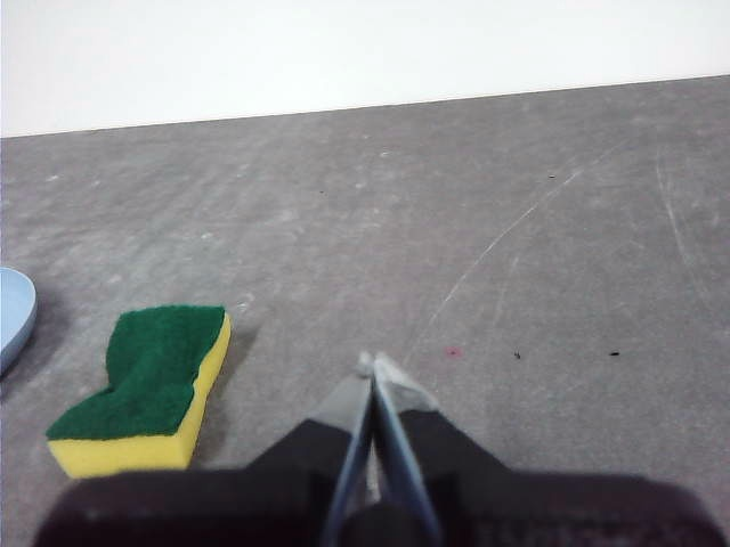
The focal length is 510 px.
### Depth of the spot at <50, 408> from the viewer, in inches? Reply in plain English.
Looking through the camera, the spot at <50, 408> is about 12.2 in away.

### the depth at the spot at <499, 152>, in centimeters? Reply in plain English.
The spot at <499, 152> lies at roughly 56.1 cm from the camera.

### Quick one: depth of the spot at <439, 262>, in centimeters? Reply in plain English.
The spot at <439, 262> sits 39.0 cm from the camera.

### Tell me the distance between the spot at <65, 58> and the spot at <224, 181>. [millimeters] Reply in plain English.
Straight-line distance, the spot at <65, 58> to the spot at <224, 181>: 422 mm.

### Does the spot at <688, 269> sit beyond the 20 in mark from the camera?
no

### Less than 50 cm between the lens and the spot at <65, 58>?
no

